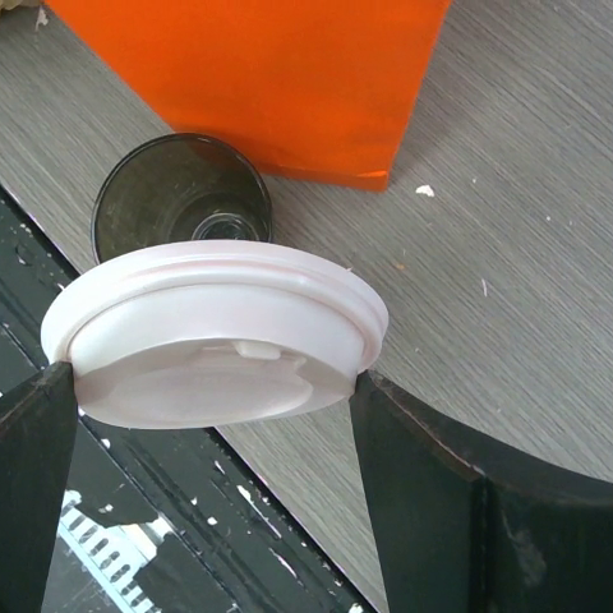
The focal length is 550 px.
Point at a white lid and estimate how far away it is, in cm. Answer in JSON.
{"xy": [212, 332], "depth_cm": 11.7}
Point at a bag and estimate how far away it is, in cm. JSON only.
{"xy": [280, 75], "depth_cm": 19.3}
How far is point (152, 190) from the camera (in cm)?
28.6
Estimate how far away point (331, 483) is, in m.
0.336
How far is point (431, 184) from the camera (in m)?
0.320
